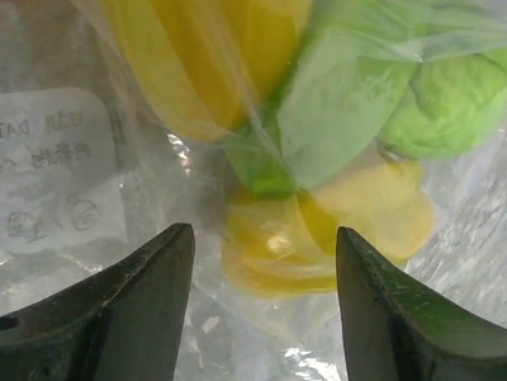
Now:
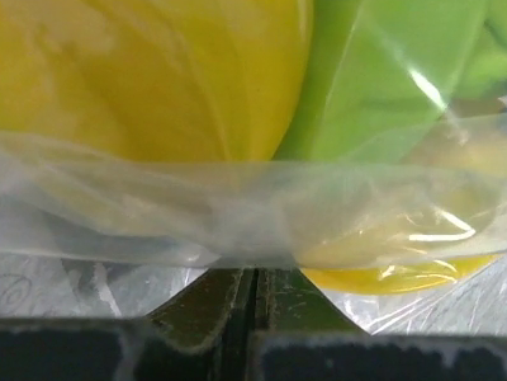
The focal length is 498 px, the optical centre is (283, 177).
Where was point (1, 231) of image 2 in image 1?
[101, 172]
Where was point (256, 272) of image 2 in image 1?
on the gripper
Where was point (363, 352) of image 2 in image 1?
on the gripper
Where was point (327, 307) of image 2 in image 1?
on the gripper
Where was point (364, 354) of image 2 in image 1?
on the gripper
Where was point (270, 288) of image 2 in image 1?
on the gripper
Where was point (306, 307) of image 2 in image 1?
on the gripper
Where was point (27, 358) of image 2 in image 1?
on the gripper
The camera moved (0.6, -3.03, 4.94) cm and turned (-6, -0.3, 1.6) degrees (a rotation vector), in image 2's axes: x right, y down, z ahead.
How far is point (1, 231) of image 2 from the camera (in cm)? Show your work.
Same point in image 1: (101, 172)
Lens distortion: small
Corrected for the turn = (101, 172) rotated by (6, 0.3, -1.6) degrees = (102, 125)
Shift in y = 125 − 231 = -106 px
Pixels from centre = 125 − 177 = -52 px
Depth = (focal length × move down − pixels from centre × move ahead) / shift = (498 × (-3.03) − (-52) × 4.94) / (-106) = (-1508.94 − (-256.88)) / (-106) = -1252.06 / (-106) = 11.8 cm
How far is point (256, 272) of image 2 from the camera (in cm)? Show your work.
Same point in image 1: it moves with the camera, so can't triangulate
Depth ≈ 10.7 cm
